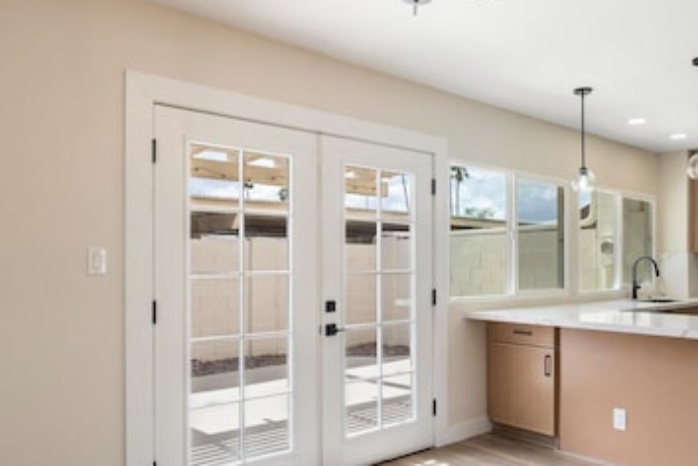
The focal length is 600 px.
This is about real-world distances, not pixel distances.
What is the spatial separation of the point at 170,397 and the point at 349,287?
1158mm

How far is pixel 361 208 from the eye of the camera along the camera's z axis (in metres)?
3.68

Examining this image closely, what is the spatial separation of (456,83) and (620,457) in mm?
2602

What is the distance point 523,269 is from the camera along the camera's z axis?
15.2 ft

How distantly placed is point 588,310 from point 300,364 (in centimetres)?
217

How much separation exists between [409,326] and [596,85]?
6.79 feet

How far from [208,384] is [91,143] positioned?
4.06 feet

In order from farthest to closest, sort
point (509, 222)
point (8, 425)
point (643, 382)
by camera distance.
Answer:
point (509, 222) > point (643, 382) > point (8, 425)

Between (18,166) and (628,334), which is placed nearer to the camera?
(18,166)

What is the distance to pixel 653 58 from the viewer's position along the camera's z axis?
3349 millimetres

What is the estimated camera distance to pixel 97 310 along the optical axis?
281 centimetres

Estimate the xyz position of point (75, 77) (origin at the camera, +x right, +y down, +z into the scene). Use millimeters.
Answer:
(-1150, -658, 2841)

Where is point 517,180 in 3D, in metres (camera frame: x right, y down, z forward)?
(1.36, -0.42, 4.64)

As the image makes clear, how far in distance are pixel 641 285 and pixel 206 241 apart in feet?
14.8

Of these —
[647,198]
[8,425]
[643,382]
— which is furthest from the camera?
[647,198]

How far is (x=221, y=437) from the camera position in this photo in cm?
311

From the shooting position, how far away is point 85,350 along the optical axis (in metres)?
2.77

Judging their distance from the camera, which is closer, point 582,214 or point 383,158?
point 383,158

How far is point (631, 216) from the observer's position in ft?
18.8

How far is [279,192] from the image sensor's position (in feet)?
11.0

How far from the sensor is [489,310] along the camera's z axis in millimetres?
4258

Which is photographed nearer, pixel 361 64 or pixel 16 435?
pixel 16 435

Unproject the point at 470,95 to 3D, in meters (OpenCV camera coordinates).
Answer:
(0.89, -0.98, 4.25)
